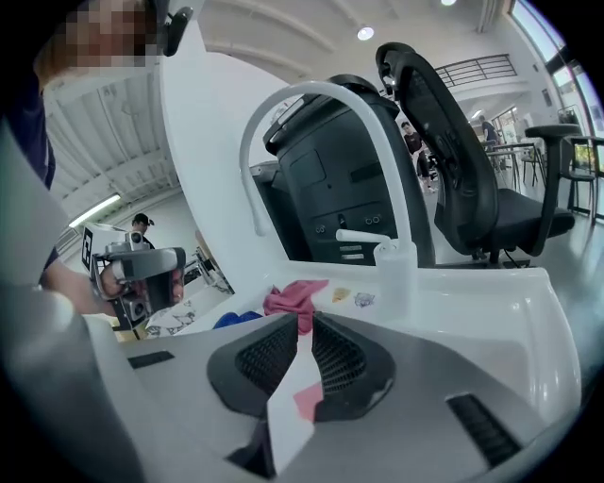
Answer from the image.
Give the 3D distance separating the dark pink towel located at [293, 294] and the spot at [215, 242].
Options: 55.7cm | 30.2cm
30.2cm
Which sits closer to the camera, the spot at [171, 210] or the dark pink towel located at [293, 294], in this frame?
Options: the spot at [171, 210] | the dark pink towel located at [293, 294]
the dark pink towel located at [293, 294]
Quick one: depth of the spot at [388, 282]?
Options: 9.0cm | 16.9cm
16.9cm
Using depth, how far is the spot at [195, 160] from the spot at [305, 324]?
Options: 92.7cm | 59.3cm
59.3cm
